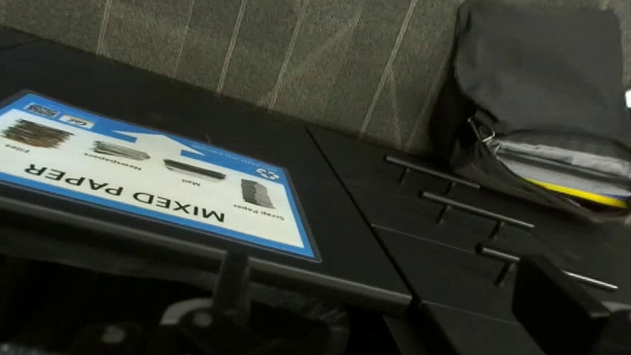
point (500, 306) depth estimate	40.8 centimetres.
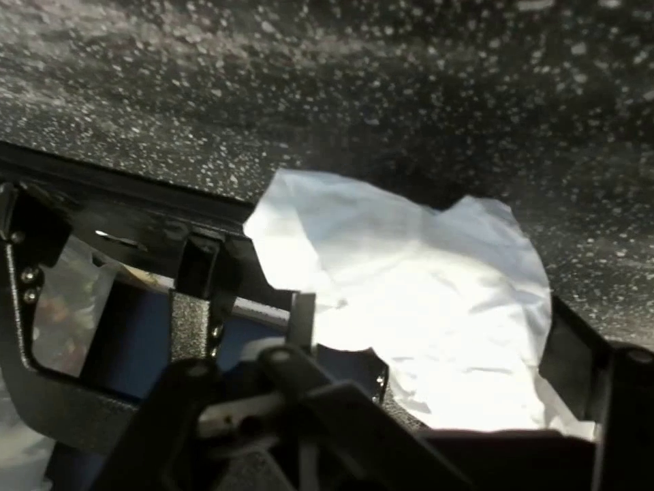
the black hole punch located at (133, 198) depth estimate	23.8 centimetres.
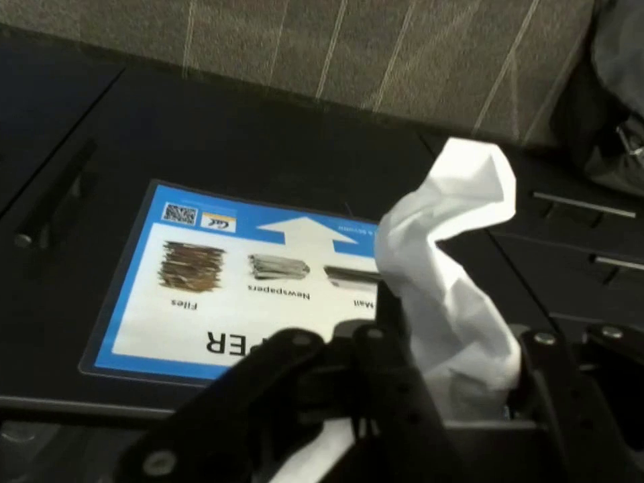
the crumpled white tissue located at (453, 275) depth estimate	13.7 centimetres.
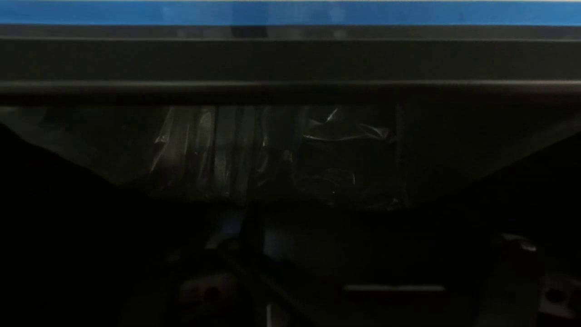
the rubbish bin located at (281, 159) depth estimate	49.8 centimetres.
